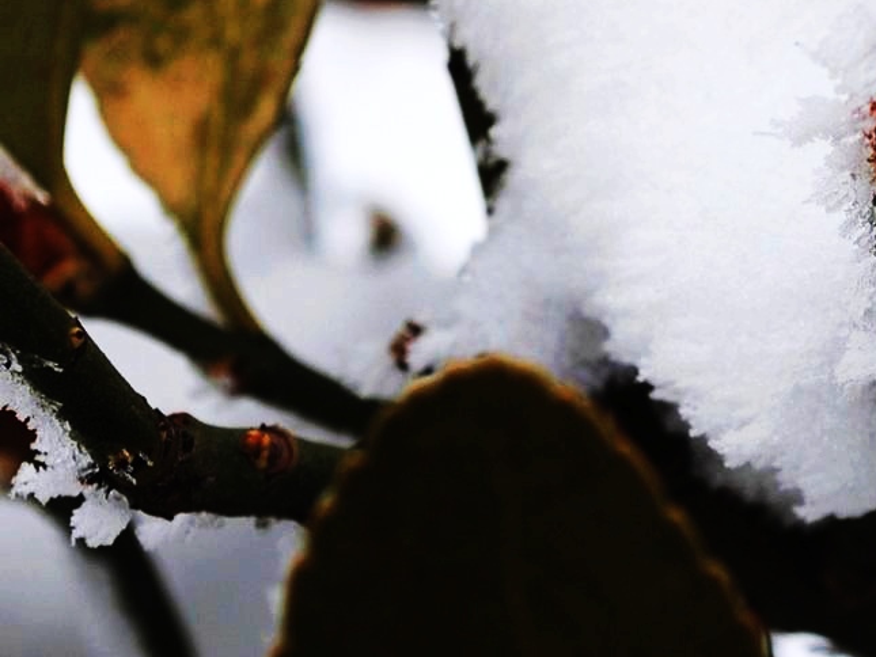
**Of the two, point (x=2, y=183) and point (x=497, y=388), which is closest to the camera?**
point (x=497, y=388)

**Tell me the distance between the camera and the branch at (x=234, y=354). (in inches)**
5.3

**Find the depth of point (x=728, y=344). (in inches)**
4.3

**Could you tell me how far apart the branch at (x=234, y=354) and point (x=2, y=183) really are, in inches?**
0.7

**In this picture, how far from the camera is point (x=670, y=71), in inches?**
4.6

